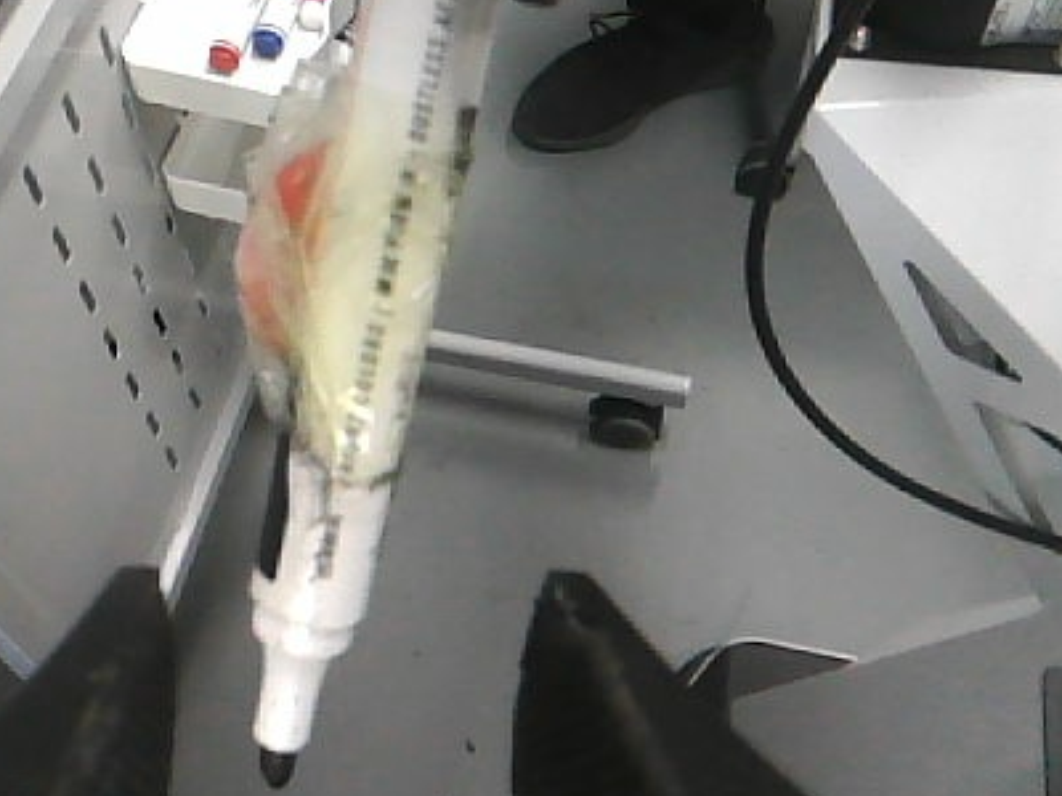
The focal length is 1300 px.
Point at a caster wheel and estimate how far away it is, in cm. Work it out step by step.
Pixel: (622, 423)
Edges: (591, 419), (662, 429)
Size in pixels = √((662 - 591)² + (429 - 419)²) = 72 px
True size ≈ 6.4 cm
Depth = focal length · true size / size in pixels = 1300 · 6.4 / 72 = 115.6 cm
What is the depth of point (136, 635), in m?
0.097
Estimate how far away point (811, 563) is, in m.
1.140
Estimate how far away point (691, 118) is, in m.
1.439
